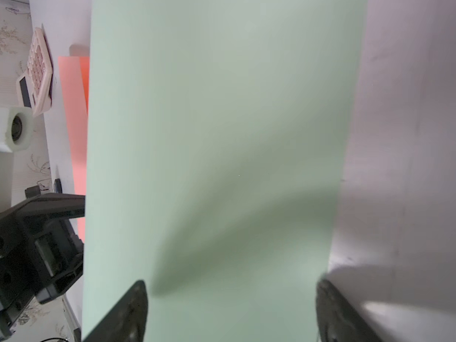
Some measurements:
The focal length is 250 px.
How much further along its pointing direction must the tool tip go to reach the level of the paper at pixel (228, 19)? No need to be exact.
3 centimeters
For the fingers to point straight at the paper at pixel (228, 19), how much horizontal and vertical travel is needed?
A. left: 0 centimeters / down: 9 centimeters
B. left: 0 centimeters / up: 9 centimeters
B
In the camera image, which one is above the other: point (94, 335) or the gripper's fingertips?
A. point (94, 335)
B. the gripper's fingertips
B
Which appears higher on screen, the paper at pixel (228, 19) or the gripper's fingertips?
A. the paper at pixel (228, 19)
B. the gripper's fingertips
A
